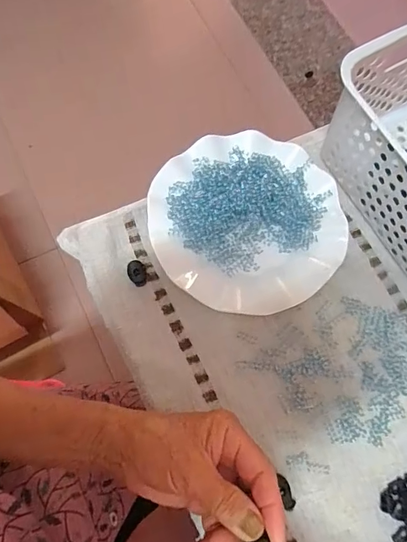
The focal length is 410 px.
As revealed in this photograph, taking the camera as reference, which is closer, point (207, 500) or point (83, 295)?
point (207, 500)

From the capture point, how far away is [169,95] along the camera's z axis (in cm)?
159.4

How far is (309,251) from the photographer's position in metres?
0.399

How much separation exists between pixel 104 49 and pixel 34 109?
336mm

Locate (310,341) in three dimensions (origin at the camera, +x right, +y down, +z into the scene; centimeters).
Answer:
(9.8, 6.5, 37.9)

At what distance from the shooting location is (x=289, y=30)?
3.797 feet

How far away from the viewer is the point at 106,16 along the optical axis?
4.050 ft

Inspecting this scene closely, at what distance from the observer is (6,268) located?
77.5cm

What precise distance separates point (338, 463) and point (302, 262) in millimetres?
180

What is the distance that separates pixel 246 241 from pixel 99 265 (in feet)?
0.470

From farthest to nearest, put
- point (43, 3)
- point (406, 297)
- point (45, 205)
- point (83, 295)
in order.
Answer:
point (45, 205) → point (43, 3) → point (83, 295) → point (406, 297)

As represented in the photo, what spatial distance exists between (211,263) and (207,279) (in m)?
0.019

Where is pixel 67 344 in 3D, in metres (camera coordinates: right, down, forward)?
(-0.286, 0.154, 0.868)

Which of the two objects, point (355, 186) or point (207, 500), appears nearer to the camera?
point (207, 500)

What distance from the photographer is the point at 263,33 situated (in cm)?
114.2

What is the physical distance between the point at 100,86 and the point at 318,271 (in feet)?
4.643

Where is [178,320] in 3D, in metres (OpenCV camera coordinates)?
(-0.023, 0.046, 0.382)

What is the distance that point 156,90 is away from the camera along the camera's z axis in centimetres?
157.4

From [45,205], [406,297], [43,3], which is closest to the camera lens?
[406,297]

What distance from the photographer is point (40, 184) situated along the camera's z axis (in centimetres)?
168.9

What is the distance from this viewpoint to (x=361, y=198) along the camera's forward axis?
40.7 cm

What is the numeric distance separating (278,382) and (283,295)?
0.077 m

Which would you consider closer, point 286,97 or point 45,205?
point 286,97
